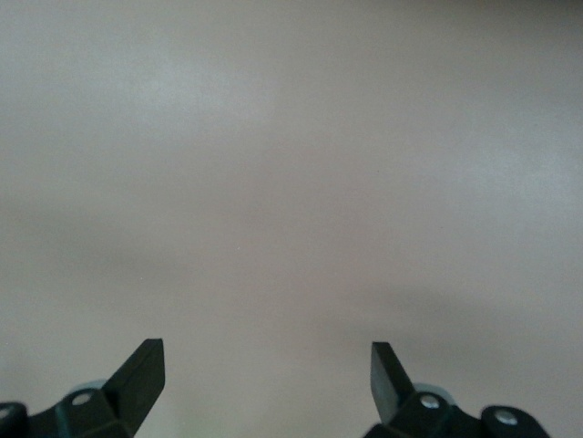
Operator: What's the depth of the spot at (524, 98) in this frame?
Robot: 50.8 centimeters
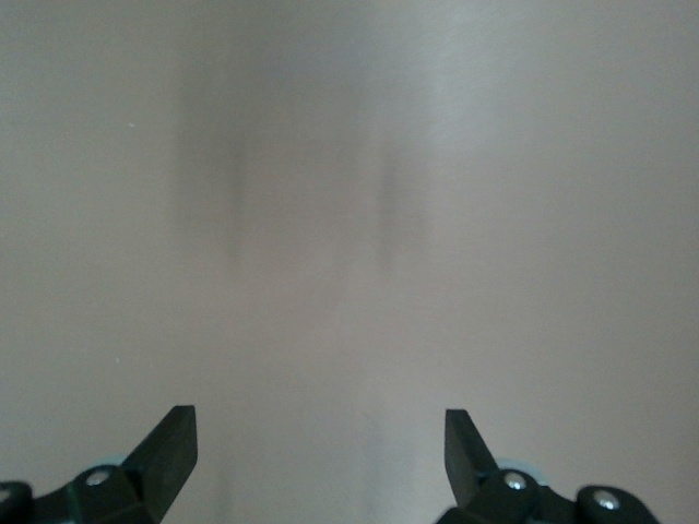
Operator: What's the depth of the spot at (411, 391) in this frame?
Robot: 27.5 centimeters
